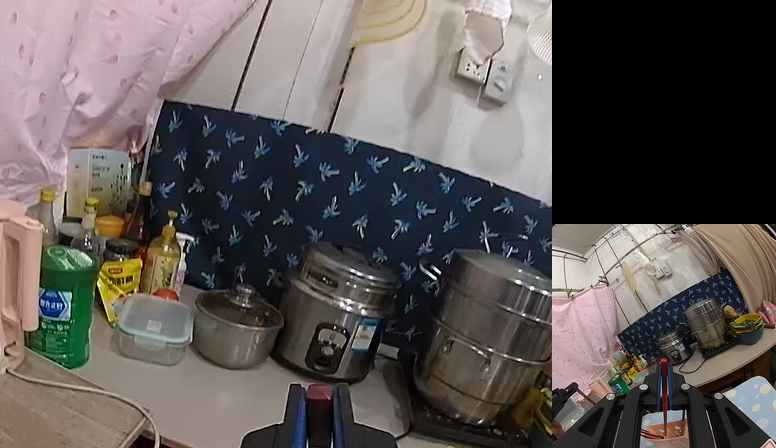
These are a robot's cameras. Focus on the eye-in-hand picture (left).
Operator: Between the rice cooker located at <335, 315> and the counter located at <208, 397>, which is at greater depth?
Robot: the rice cooker
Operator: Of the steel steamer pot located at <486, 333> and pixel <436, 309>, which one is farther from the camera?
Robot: pixel <436, 309>
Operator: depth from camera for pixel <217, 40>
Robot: roughly 116.3 cm
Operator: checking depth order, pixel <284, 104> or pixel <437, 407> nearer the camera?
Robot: pixel <437, 407>
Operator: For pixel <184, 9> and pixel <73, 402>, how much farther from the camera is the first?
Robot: roughly 39.5 cm
